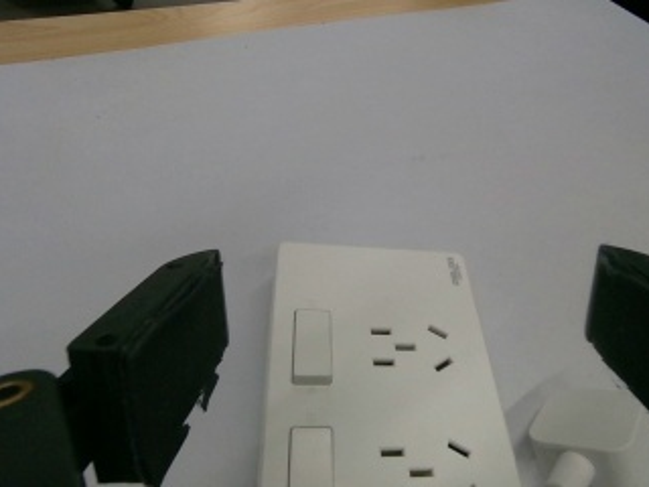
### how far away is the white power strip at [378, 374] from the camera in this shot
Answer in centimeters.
The white power strip at [378, 374] has a depth from the camera of 15.9 cm.

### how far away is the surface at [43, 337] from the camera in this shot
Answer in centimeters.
The surface at [43, 337] has a depth from the camera of 18.1 cm.

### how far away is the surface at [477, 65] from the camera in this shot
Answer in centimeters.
The surface at [477, 65] has a depth from the camera of 36.7 cm.

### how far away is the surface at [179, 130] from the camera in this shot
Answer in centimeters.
The surface at [179, 130] has a depth from the camera of 26.8 cm.

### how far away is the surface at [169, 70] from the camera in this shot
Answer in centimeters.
The surface at [169, 70] has a depth from the camera of 30.6 cm.

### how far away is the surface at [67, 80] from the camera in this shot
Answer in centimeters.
The surface at [67, 80] has a depth from the camera of 28.6 cm.

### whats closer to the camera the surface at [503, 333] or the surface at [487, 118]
Of the two, the surface at [503, 333] and the surface at [487, 118], the one nearest the camera is the surface at [503, 333].

